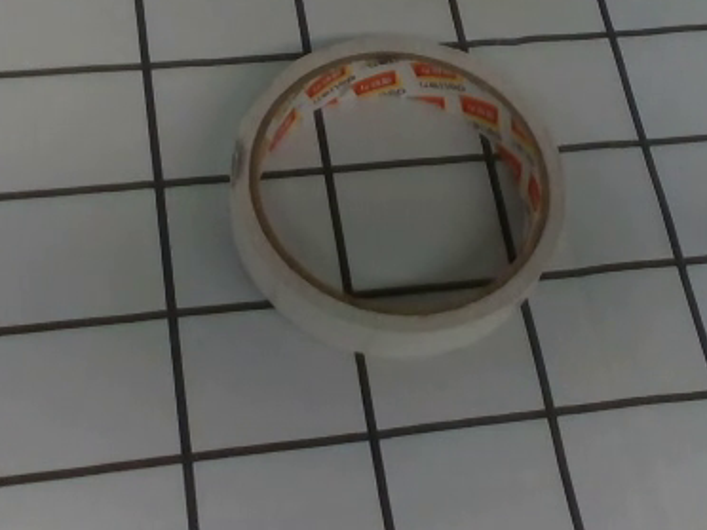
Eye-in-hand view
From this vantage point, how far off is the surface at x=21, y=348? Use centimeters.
31.8cm
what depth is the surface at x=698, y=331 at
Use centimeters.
34.3cm
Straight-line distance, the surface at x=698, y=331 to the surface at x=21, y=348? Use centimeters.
19.5cm
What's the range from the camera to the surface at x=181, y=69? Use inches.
14.5in
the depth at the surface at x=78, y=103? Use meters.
0.357m
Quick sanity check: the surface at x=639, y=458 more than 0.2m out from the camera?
yes
